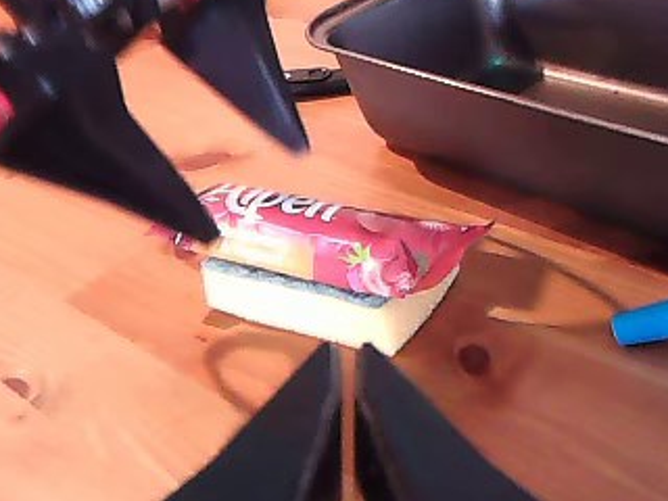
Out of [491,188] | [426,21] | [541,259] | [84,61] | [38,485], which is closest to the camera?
[84,61]

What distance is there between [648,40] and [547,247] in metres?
0.188

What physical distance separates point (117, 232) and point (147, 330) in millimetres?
90

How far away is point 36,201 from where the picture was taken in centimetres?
53.2

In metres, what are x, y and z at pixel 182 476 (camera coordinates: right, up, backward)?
(-0.053, -0.079, -0.339)

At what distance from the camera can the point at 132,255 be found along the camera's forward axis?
0.466 meters

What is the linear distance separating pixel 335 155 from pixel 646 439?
0.248 metres

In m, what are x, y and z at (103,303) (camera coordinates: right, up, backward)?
(-0.105, -0.024, -0.437)

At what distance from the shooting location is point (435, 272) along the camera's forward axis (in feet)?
1.141

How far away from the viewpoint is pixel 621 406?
0.328 metres

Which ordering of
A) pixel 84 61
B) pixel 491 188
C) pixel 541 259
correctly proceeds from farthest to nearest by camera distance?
pixel 491 188
pixel 541 259
pixel 84 61

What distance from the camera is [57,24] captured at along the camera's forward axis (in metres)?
0.324

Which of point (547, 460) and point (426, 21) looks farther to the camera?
point (426, 21)

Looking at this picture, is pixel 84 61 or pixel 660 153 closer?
pixel 84 61

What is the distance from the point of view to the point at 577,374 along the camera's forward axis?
34.4cm

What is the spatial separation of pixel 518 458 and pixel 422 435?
8.85 inches

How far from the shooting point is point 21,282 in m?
0.466

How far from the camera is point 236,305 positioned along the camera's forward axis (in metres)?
0.404

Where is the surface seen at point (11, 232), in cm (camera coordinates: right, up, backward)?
(-17.3, 1.0, -51.0)

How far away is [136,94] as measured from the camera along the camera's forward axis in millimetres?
636

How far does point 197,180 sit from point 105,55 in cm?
20.6

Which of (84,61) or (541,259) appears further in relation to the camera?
(541,259)

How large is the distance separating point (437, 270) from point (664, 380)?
0.086 meters
